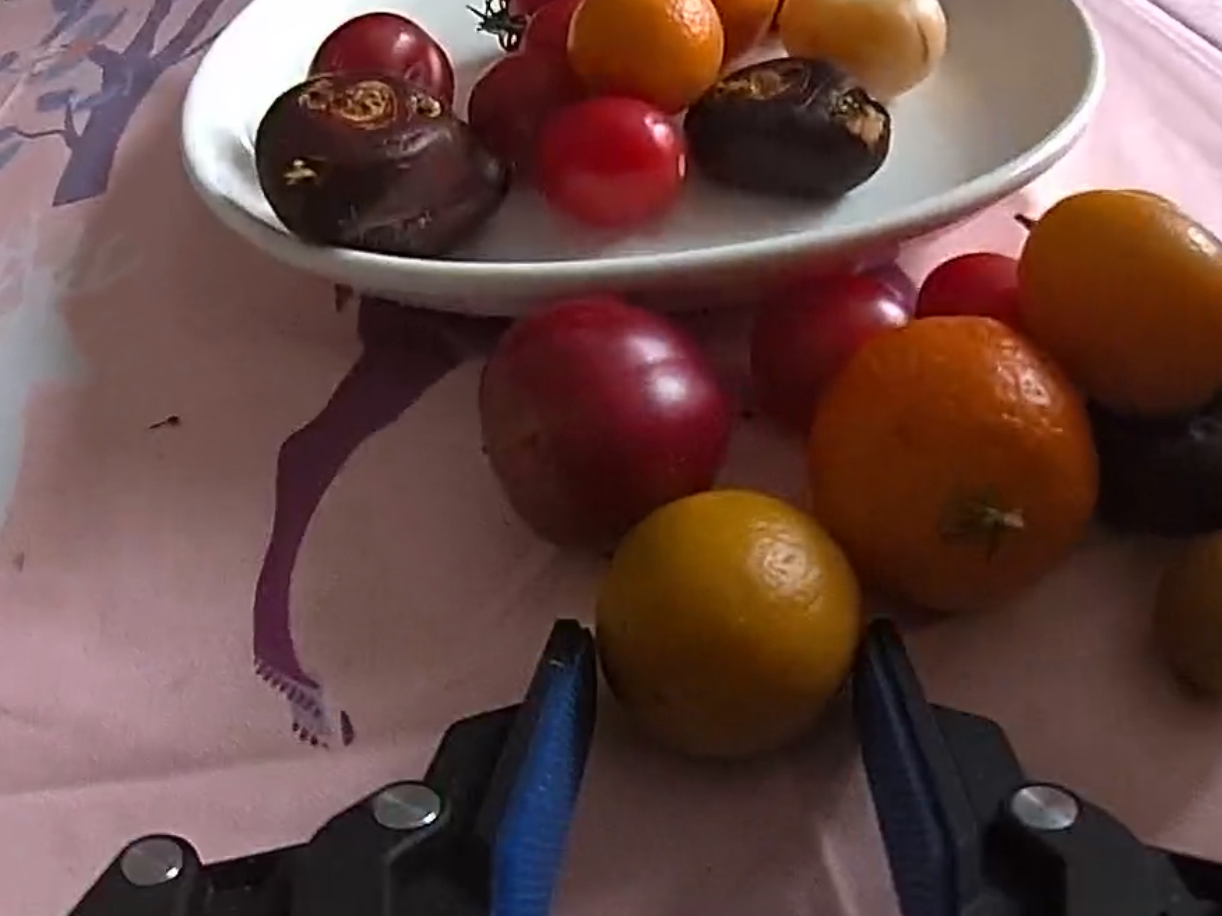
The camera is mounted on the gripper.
<question>Suppose something hits the mandarin located at (948, 458) on the side next to the yellow-orange fruit located at (725, 617). Does the mandarin located at (948, 458) move left or right in the image?</question>
<answer>right</answer>
<question>If we keep only the pixel columns to the left of the mandarin located at (948, 458)'s center, is the big red tomato located at (601, 425)'s center kept?</question>
<answer>yes</answer>
